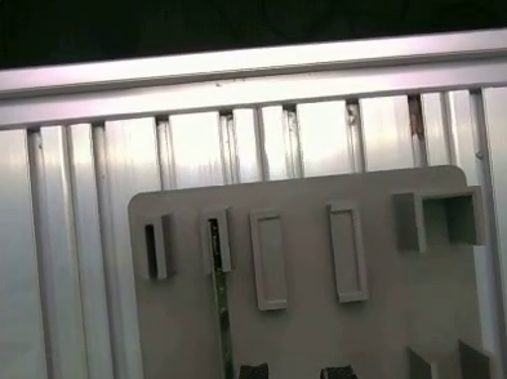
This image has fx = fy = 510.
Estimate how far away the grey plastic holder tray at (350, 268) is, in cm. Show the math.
Physical size ≈ 20.6 cm
Edge pixels: (142, 351), (479, 320)
Apparent size = √((479 − 142)² + (351 − 320)²) = 338 px
Distance from the camera = focal length × physical size ÷ apparent size = 510 × 20.6 ÷ 338 = 31.1 cm
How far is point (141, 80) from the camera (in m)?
0.318
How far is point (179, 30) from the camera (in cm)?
114.4
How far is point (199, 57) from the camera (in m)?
0.319
